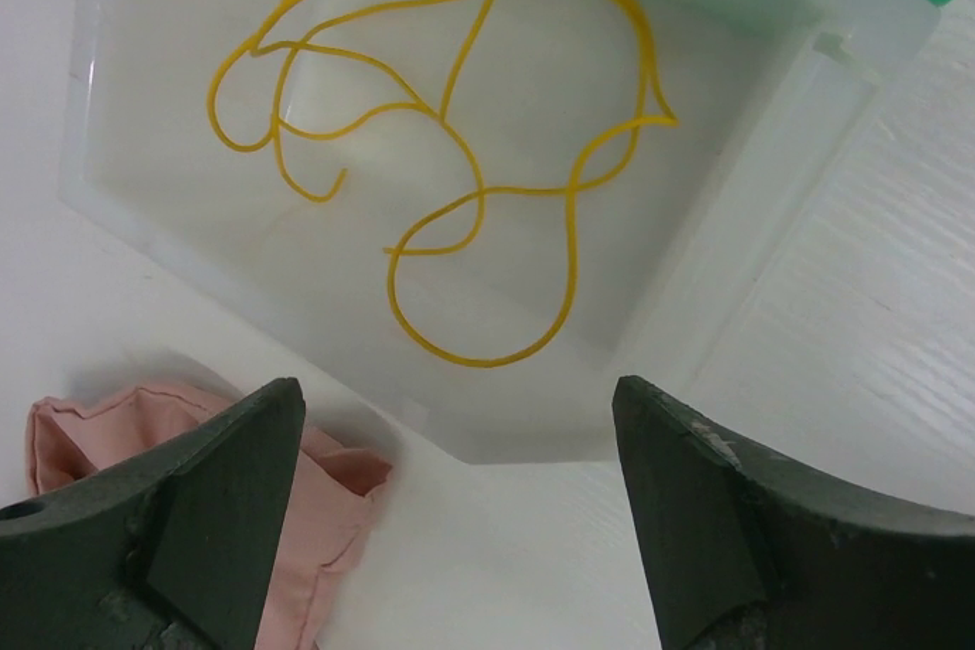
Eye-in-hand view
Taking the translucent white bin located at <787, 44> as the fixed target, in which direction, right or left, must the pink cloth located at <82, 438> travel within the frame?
right
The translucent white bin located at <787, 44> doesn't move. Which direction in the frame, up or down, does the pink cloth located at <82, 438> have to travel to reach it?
up
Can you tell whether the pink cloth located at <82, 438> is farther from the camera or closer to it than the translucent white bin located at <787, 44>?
farther
